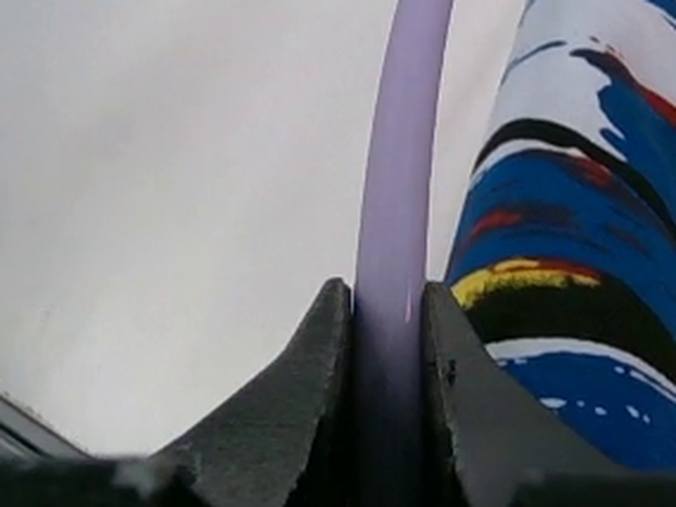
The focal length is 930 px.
Q1. Estimate the camera's range to point (264, 240). I need it in m. No need to be exact. Just the number.
A1. 0.52

Q2. Report the point-to-point distance between point (266, 332) and point (43, 318). I need it in m. No need to be exact. Just the number.
A2. 0.14

Q3. 1 meter — is point (283, 124) closer than that to the camera? Answer yes or no.
A3. Yes

Q4. is point (169, 84) nearer to camera compared to point (319, 197)
Answer yes or no.
A4. No

Q5. Estimate how far from the lens point (160, 230) is. I need it in m. No need to be exact. Just the number.
A5. 0.55

Q6. How far would I have to move to get from point (264, 240) to point (169, 84) in a straight line? I need it in m. No need to be exact. Just the number.
A6. 0.14

Q7. At what distance from the camera does point (43, 318) appear? I need it in m. No need to be exact. Just the number.
A7. 0.55

